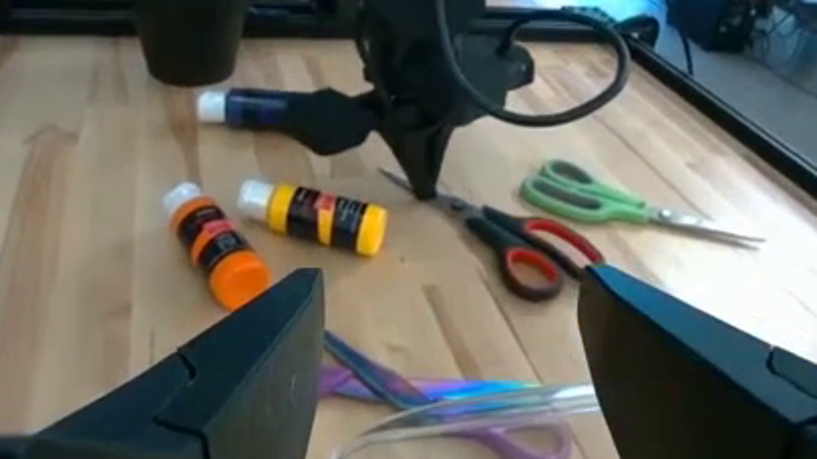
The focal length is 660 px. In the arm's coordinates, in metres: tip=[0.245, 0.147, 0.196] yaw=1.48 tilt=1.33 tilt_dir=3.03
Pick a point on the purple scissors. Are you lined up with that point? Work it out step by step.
Purple scissors: pixel (383, 387)
Spot straight below the gripper: below the image
Offset right in the image ≈ -0.009 m
Offset up in the image ≈ 0.154 m
Image right, in the arm's axes = (cos(yaw), sin(yaw)) = (cos(1.48), sin(1.48)) = (0.091, 0.996)
Image up, in the arm's axes = (-sin(yaw), cos(yaw)) = (-0.996, 0.091)
Move = offset right × image right + offset up × image up = -0.009 × (0.091, 0.996) + 0.154 × (-0.996, 0.091) = (-0.154, 0.005) m
Target = tip + move = (0.245, 0.147) + (-0.154, 0.005) = (0.091, 0.152) m
Distance to move = √((-0.154)² + 0.005²) = 0.154 m
Lined up (within 0.02 m)? 0.154 ≥ 0.02, so no
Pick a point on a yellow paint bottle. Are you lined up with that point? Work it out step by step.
Yellow paint bottle: pixel (339, 222)
Spot straight below the gripper: below the image
Offset right in the image ≈ -0.042 m
Offset up in the image ≈ 0.266 m
Image right, in the arm's axes = (cos(yaw), sin(yaw)) = (cos(1.48), sin(1.48)) = (0.091, 0.996)
Image up, in the arm's axes = (-sin(yaw), cos(yaw)) = (-0.996, 0.091)
Move = offset right × image right + offset up × image up = -0.042 × (0.091, 0.996) + 0.266 × (-0.996, 0.091) = (-0.269, -0.018) m
Target = tip + move = (0.245, 0.147) + (-0.269, -0.018) = (-0.024, 0.129) m
Distance to move = √((-0.269)² + (-0.018)²) = 0.270 m
Lined up (within 0.02 m)? 0.270 ≥ 0.02, so no
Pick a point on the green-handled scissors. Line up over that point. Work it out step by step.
Green-handled scissors: pixel (562, 188)
Spot straight below the gripper: below the image
Offset right in the image ≈ 0.130 m
Offset up in the image ≈ 0.366 m
Image right, in the arm's axes = (cos(yaw), sin(yaw)) = (cos(1.48), sin(1.48)) = (0.091, 0.996)
Image up, in the arm's axes = (-sin(yaw), cos(yaw)) = (-0.996, 0.091)
Move = offset right × image right + offset up × image up = 0.130 × (0.091, 0.996) + 0.366 × (-0.996, 0.091) = (-0.353, 0.163) m
Target = tip + move = (0.245, 0.147) + (-0.353, 0.163) = (-0.108, 0.310) m
Distance to move = √((-0.353)² + 0.163²) = 0.389 m
Lined up before moving (within 0.02 m)? 0.389 ≥ 0.02, so no
